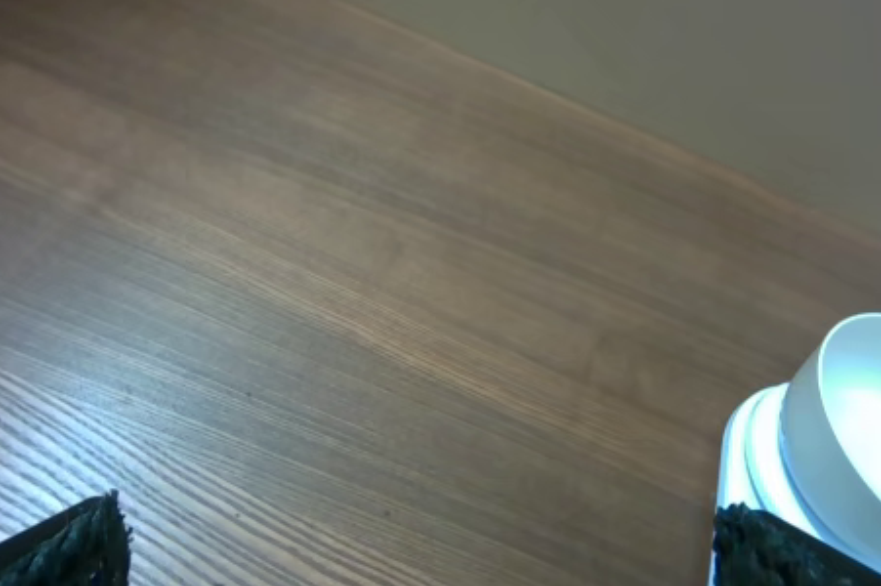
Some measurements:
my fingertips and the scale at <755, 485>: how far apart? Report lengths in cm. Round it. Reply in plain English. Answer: The distance separating the scale at <755, 485> from the fingertips is 37 cm.
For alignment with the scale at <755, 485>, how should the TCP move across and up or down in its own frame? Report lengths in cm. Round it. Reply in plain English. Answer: The alignment correction needed for the scale at <755, 485> in the gripper's own frame is 20 cm right and 20 cm down.
